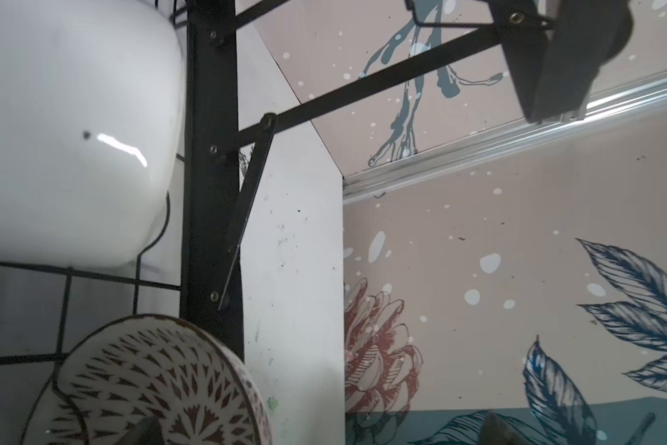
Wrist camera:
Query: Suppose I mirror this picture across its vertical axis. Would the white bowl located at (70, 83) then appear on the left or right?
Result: right
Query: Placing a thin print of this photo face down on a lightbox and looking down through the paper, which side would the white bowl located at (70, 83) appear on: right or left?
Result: right
